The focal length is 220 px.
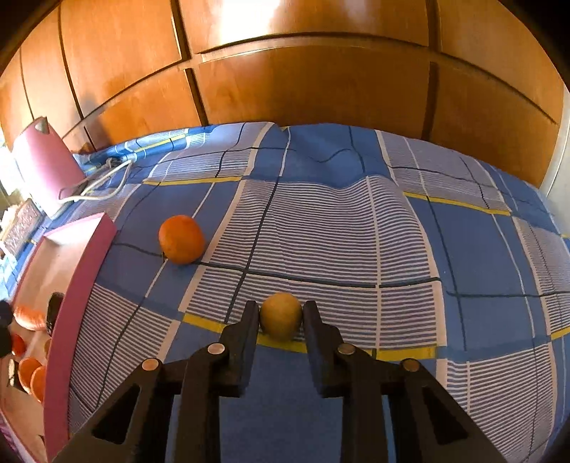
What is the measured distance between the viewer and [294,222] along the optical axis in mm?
184

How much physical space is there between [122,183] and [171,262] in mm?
226

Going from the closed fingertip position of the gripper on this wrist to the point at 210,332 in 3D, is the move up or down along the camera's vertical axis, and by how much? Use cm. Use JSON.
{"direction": "down", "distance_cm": 2.0}

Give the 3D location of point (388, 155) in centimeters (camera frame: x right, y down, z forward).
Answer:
(13.3, -11.4, 22.9)

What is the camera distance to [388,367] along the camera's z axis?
0.069 meters

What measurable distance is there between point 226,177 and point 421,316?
23.4 cm

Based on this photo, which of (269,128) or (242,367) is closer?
(242,367)

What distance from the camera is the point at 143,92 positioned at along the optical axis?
0.288m

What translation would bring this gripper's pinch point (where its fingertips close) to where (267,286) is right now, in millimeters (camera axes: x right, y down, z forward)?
(-10, -10, 21)

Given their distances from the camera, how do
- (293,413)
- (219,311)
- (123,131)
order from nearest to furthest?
(293,413)
(219,311)
(123,131)

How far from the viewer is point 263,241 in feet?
0.575

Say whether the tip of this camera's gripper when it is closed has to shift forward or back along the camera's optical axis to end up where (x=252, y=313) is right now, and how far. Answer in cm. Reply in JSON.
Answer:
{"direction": "back", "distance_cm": 2.3}

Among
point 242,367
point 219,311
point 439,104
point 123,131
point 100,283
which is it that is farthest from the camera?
point 123,131

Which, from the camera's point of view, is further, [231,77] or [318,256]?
[231,77]

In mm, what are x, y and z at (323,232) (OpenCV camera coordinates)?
(34, -12, 173)

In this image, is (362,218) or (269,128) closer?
(362,218)

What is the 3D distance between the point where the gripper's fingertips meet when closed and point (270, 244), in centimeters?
5.9

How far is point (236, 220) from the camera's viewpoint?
0.643 ft

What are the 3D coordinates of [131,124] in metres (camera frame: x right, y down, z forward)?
(-0.327, -0.272, 0.344)

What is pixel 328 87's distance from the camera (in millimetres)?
261

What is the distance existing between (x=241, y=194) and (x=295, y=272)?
108 millimetres

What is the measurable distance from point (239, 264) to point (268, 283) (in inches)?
1.14

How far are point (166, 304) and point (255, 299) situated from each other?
2.78 inches

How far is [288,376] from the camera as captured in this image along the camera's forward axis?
109 mm

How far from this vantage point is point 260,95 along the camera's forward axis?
0.291m

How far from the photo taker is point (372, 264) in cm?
14.6

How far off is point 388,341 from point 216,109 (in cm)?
40.7
